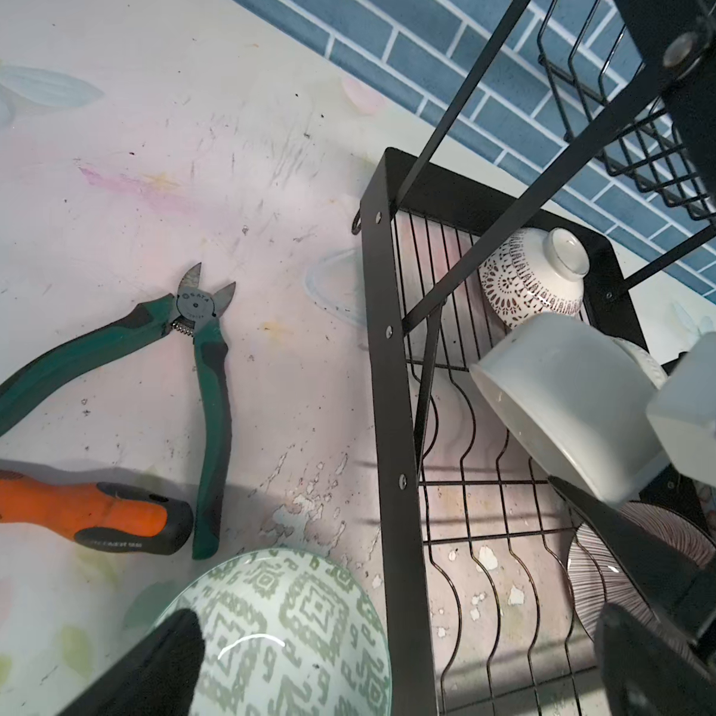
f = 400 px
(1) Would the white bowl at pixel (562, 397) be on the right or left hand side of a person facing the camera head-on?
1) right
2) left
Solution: 2
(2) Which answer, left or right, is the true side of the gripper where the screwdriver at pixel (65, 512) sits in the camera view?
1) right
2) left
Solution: 2
